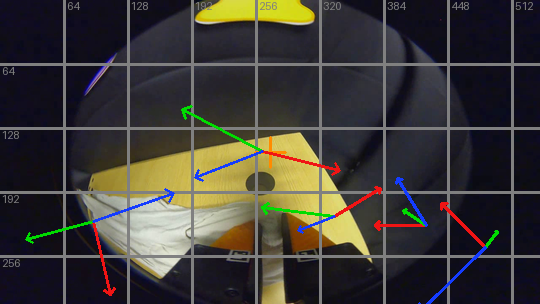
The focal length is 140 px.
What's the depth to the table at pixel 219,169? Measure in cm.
25.3 centimetres
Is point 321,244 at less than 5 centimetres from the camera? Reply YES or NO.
NO
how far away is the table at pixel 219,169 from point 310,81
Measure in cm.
26.1 centimetres
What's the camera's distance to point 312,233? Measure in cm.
8.2 centimetres
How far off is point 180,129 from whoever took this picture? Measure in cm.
23.0 centimetres
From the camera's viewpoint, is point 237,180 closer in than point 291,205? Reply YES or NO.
NO
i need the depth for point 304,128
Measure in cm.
33.1 centimetres
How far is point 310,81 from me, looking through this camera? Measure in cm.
21.0 centimetres
